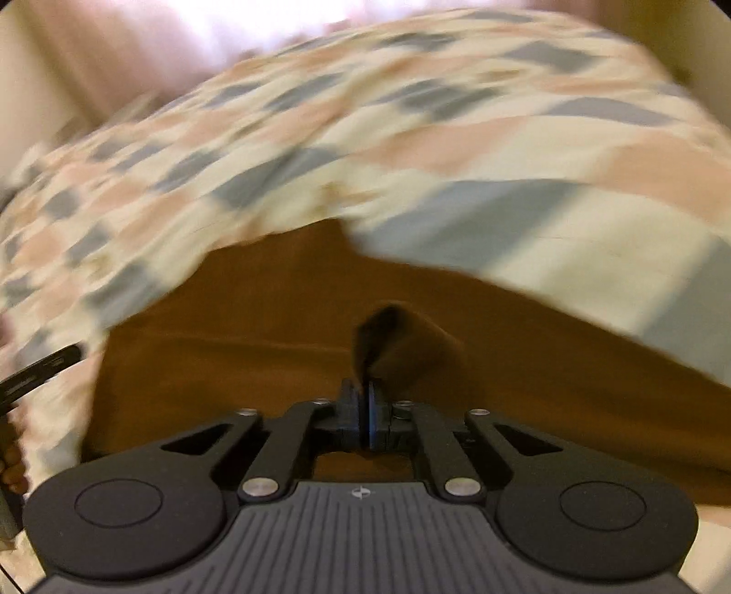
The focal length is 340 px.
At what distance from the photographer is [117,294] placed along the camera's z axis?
37.9 centimetres

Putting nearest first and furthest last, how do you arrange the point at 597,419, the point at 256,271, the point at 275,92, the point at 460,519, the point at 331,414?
the point at 460,519, the point at 331,414, the point at 597,419, the point at 256,271, the point at 275,92

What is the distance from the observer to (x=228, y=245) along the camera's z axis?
342 millimetres

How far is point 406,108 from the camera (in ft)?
1.315

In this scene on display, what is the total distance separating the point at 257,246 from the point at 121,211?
0.420m

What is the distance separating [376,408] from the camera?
10.4cm

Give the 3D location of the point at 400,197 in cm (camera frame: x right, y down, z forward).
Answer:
(3.7, -11.3, 32.4)

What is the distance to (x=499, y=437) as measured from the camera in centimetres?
7.5

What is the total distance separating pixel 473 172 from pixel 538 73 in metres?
0.307

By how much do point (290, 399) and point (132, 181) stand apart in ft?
2.053

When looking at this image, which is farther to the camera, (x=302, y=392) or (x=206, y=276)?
(x=206, y=276)

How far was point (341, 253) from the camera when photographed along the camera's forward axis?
0.295 metres

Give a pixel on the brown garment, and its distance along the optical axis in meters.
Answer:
[283,347], 0.269 meters

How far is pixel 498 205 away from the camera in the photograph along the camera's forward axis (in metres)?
0.269

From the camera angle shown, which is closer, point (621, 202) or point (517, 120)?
point (621, 202)

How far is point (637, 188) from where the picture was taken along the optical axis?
0.204 m

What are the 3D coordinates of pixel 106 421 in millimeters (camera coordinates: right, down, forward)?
(-271, 116, 271)

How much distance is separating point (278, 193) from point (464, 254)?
219mm
